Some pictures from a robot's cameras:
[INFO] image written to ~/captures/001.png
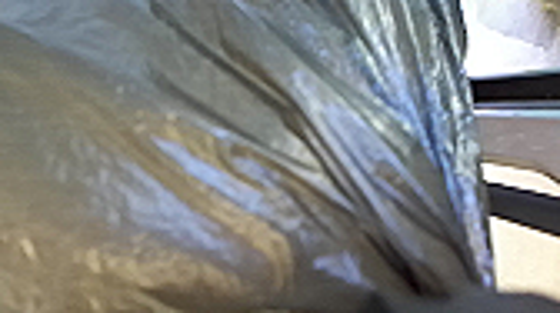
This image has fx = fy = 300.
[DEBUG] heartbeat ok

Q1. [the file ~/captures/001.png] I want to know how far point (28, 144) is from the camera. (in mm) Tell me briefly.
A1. From the lens, point (28, 144) is about 97 mm away.

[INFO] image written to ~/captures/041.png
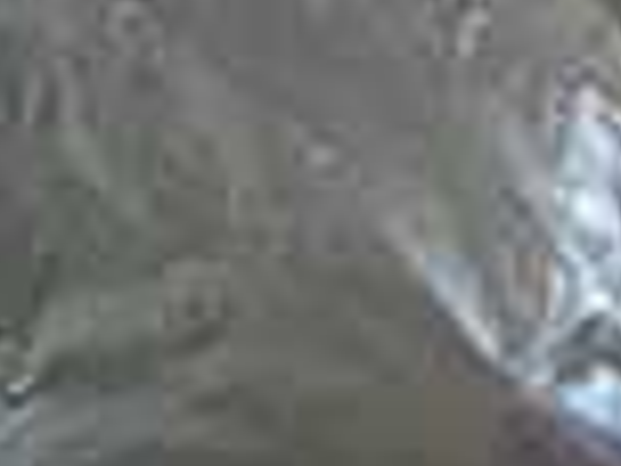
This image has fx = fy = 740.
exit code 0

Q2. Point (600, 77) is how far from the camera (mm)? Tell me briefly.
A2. The camera sees point (600, 77) at a depth of 120 mm.

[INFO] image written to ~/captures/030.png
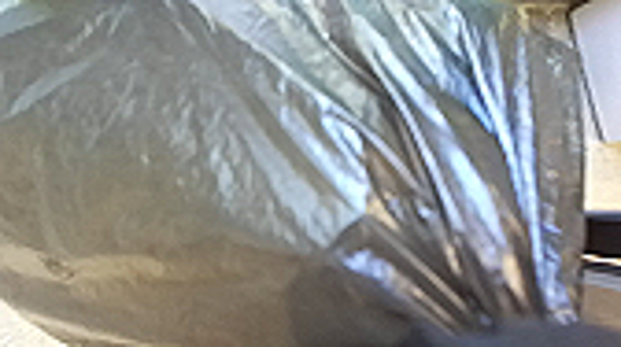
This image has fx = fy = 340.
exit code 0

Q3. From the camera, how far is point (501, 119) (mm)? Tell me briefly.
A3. In camera coordinates, point (501, 119) has a depth of 126 mm.

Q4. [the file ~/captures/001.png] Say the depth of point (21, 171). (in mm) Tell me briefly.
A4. In camera coordinates, point (21, 171) has a depth of 95 mm.

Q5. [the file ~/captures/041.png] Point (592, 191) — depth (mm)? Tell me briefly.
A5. Along the camera's viewing axis, point (592, 191) is 117 mm out.

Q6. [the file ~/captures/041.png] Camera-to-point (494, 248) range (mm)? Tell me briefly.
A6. Measured from the camera, point (494, 248) is 123 mm away.

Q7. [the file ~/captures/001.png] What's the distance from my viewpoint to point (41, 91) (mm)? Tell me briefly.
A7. Point (41, 91) lies at roughly 101 mm from the camera.

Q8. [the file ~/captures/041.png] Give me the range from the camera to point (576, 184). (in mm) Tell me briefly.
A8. Relative to the camera, point (576, 184) sits at a depth of 118 mm.

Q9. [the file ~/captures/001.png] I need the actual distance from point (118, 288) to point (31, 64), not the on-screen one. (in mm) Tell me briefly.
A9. The direct distance between point (118, 288) and point (31, 64) works out to 81 mm.

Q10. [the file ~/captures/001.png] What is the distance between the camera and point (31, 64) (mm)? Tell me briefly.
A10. Looking through the camera, point (31, 64) is about 103 mm away.

